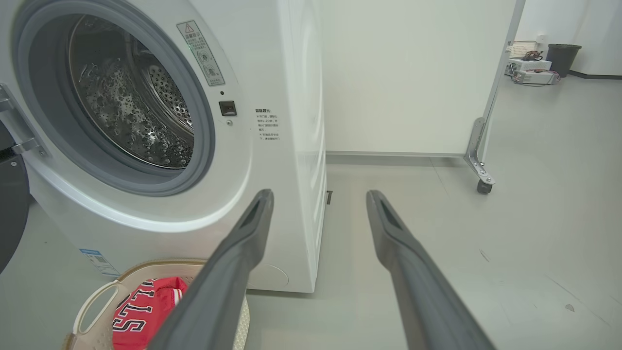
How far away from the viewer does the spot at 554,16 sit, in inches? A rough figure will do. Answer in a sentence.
The distance from the camera to the spot at 554,16 is 81 in.
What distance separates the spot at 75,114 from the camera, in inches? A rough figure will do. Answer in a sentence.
In this image, the depth of the spot at 75,114 is roughly 17 in.
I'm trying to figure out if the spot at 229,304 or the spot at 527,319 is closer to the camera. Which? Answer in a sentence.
In the depth comparison of the spot at 229,304 and the spot at 527,319, the closer one is the spot at 229,304.
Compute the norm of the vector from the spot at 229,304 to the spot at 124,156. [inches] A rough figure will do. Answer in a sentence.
The Euclidean distance from the spot at 229,304 to the spot at 124,156 measures 22 in.
